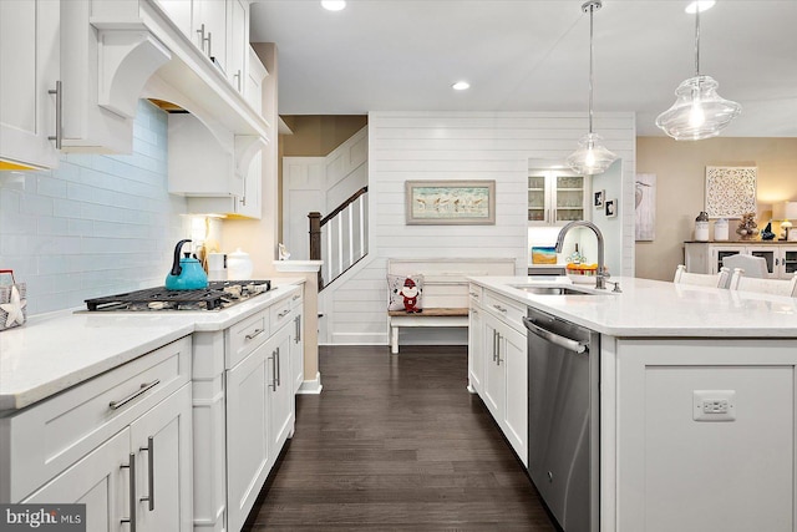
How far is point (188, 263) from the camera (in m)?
2.15
